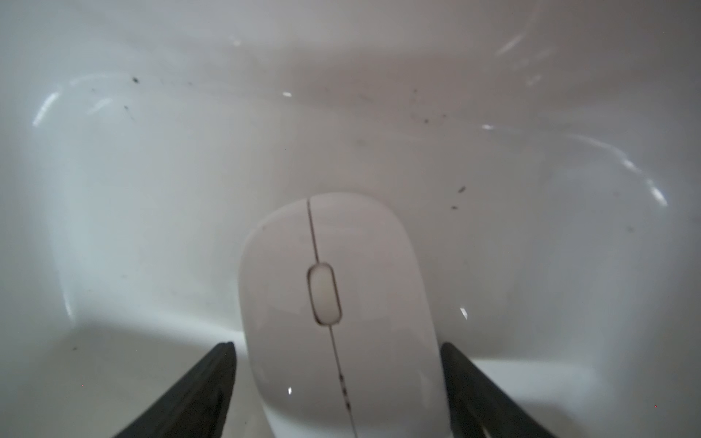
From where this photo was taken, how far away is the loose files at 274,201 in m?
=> loose files not found
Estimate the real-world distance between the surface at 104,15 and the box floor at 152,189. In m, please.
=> 0.052
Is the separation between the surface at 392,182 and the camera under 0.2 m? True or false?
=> true
